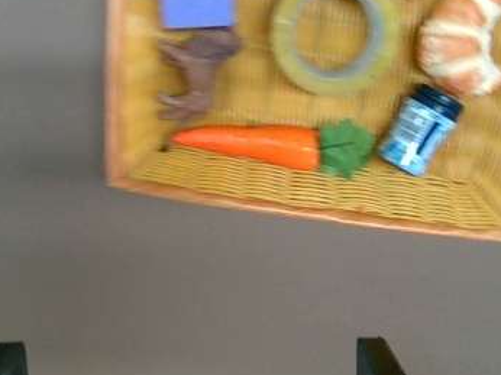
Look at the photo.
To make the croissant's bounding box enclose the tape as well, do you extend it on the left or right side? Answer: left
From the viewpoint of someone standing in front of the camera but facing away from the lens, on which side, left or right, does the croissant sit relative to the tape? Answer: right
